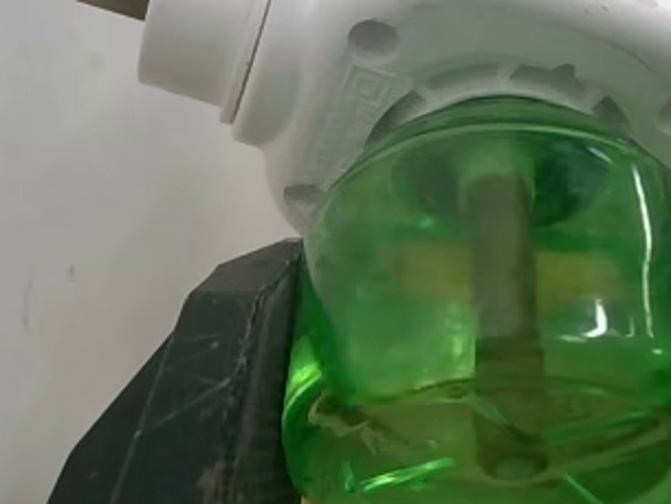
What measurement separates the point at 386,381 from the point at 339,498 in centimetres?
1.5

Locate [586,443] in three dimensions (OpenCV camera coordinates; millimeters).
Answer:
(22, 17, 75)

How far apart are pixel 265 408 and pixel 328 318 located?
0.41 inches

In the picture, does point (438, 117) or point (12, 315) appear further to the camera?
point (12, 315)

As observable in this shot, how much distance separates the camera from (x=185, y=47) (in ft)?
0.330

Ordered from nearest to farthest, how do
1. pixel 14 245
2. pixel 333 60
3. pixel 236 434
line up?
pixel 236 434 → pixel 333 60 → pixel 14 245

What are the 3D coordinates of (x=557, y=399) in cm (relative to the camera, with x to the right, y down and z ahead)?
(1.8, 1.2, 7.1)

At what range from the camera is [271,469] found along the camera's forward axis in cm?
7.4

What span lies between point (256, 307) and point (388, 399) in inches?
0.57

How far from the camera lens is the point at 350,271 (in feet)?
0.262

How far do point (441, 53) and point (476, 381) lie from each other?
0.036m

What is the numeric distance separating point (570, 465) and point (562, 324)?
0.047 feet

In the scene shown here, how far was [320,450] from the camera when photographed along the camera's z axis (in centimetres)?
7.7

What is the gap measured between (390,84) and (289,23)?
1.3 centimetres

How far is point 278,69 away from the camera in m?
0.097

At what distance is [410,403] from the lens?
0.237 ft

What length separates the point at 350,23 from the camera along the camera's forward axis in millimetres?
87

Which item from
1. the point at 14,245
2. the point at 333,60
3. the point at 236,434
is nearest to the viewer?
the point at 236,434

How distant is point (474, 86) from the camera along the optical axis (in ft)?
0.297

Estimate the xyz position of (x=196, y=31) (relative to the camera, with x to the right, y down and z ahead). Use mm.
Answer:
(-16, -25, 99)

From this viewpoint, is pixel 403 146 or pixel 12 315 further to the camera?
pixel 12 315

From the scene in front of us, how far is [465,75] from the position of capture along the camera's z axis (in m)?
0.090

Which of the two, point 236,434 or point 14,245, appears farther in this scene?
point 14,245
